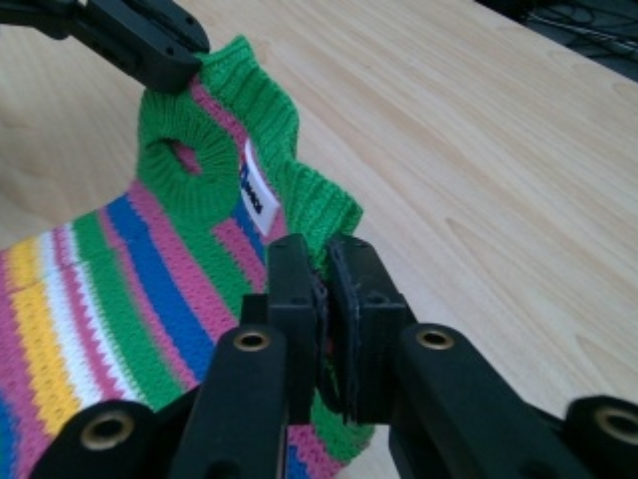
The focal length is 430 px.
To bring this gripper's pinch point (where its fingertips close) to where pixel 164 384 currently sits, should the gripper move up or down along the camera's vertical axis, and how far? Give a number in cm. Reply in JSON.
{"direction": "down", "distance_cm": 5.0}

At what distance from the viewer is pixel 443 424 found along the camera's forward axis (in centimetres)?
5.6

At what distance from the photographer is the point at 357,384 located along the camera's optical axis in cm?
7.7

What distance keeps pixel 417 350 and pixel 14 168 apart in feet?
0.855

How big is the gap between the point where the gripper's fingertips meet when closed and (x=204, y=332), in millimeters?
86

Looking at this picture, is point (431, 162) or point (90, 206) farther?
point (431, 162)

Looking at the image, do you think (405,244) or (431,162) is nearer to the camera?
(405,244)

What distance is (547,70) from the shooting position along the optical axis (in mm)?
303

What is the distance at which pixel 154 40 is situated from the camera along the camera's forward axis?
0.479 ft

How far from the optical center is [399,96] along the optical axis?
28.3 centimetres

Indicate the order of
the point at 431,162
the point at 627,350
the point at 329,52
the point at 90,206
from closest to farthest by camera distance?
1. the point at 627,350
2. the point at 90,206
3. the point at 431,162
4. the point at 329,52

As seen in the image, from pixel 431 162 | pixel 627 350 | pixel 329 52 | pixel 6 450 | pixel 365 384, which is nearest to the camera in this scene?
pixel 365 384

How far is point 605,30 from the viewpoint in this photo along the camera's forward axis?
1.413 metres

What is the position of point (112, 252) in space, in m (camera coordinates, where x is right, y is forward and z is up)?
(-0.099, 0.201, -0.006)

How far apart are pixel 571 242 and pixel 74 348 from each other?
0.233 metres

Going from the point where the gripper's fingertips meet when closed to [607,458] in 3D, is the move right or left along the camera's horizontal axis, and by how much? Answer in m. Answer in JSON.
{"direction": "right", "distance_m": 0.034}

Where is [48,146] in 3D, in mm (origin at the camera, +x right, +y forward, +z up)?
(-162, 247, 56)

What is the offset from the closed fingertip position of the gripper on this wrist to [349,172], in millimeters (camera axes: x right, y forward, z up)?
(17, 130, 43)

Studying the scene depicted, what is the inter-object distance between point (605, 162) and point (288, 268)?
23.9cm

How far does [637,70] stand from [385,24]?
131.1cm

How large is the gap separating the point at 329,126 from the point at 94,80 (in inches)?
6.56

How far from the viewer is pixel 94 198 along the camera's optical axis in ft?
0.735

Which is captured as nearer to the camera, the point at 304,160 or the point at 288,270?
the point at 288,270

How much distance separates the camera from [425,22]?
0.337m

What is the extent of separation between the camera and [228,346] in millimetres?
66

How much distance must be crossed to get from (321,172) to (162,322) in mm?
117

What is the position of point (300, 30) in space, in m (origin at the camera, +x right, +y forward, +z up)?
(-0.015, 0.328, 0.158)
